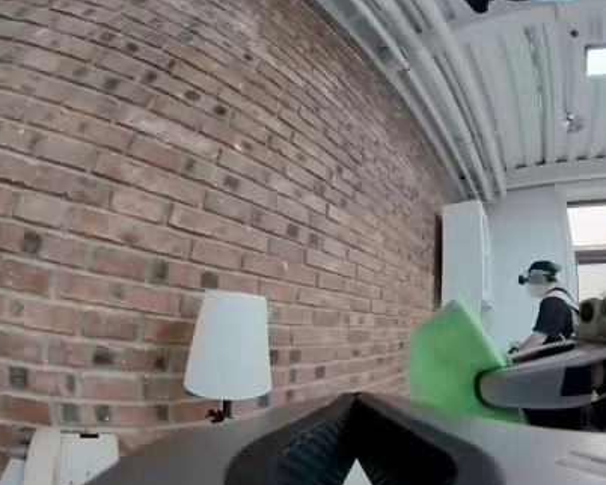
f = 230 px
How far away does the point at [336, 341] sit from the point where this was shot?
71.4cm.
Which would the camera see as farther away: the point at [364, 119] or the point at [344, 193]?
My answer is the point at [364, 119].
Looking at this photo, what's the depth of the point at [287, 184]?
About 68.7cm from the camera.
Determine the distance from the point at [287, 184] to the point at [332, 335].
I get 49.7cm.
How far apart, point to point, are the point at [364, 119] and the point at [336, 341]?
It's about 98.6cm.
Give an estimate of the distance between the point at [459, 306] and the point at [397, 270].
My estimate is 94.9cm.
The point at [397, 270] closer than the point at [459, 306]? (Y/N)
N
